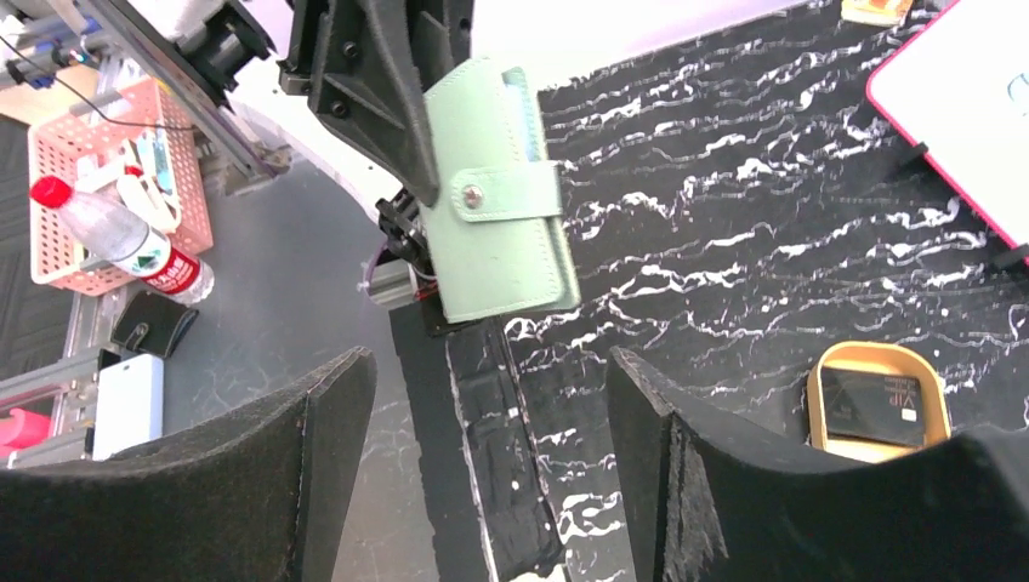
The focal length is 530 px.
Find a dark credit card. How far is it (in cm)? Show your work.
Location: (873, 400)
Edges: (869, 438), (876, 373)
Apparent span = √((876 - 869)² + (438 - 373)²) = 65 px
Actual span ≈ 6.3 cm
Depth = focal length · actual span / apparent span = 530 · 6.3 / 65 = 51.4 cm
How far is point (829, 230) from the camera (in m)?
0.601
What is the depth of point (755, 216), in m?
0.627
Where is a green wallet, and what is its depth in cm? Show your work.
Location: (494, 233)
Edges: (464, 64), (511, 311)
Apparent span = √((511 - 464)² + (311 - 64)²) = 251 px
Actual span ≈ 10.5 cm
Depth = focal length · actual span / apparent span = 530 · 10.5 / 251 = 22.2 cm
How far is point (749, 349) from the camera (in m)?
0.556
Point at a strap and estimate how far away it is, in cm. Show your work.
Location: (512, 193)
Edges: (451, 197), (559, 187)
Apparent span = √((559 - 451)² + (197 - 187)²) = 108 px
Actual span ≈ 4.7 cm
Depth = focal length · actual span / apparent span = 530 · 4.7 / 108 = 23.1 cm
